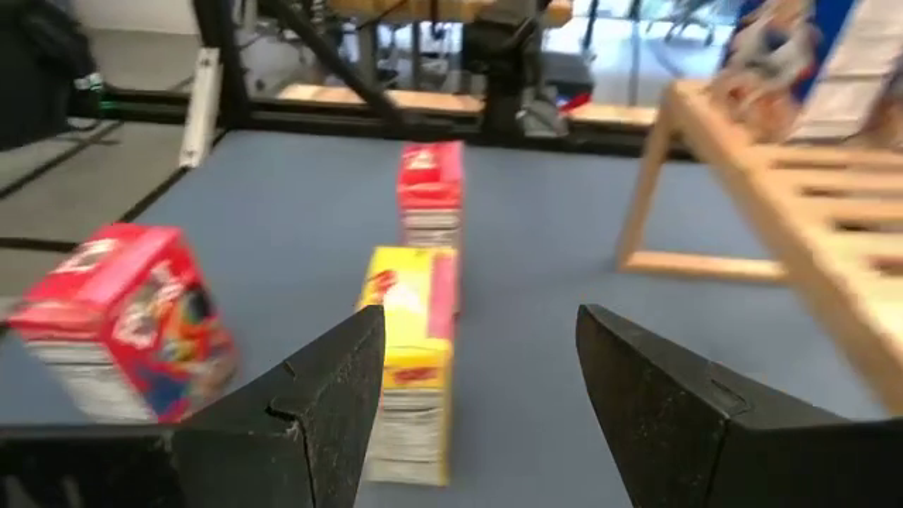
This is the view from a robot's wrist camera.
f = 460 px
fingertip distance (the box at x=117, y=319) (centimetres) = 19.7
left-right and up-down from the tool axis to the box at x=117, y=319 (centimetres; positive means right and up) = [-16.6, -5.0]
